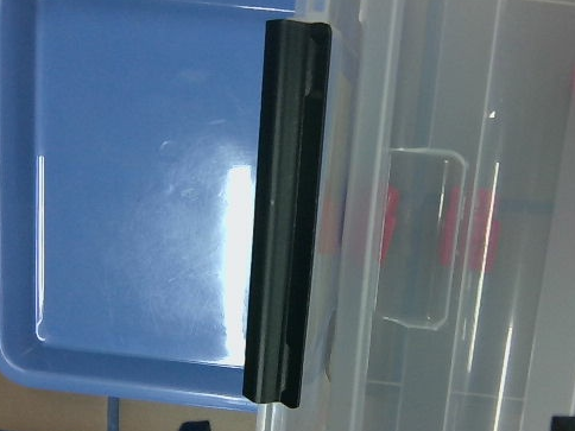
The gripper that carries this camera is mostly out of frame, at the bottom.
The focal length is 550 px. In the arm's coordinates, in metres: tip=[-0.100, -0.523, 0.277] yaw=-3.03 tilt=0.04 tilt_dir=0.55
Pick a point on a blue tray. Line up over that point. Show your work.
Blue tray: pixel (124, 55)
Spot straight below the gripper: (365, 260)
Error right in the picture ≈ -0.178 m
Error up in the picture ≈ 0.160 m
Picture right, in the arm's axes = (cos(yaw), sin(yaw)) = (cos(-3.03), sin(-3.03)) = (-0.994, -0.111)
Picture up, in the arm's axes = (-sin(yaw), cos(yaw)) = (0.111, -0.994)
Move = error right × picture right + error up × picture up = -0.178 × (-0.994, -0.111) + 0.160 × (0.111, -0.994) = (0.195, -0.139) m
New position = tip + move = (-0.100, -0.523) + (0.195, -0.139) = (0.095, -0.662) m
Length of the move = √(0.195² + (-0.139)²) = 0.239 m
Lined up to begin with (within 0.02 m)? 0.239 ≥ 0.02, so no
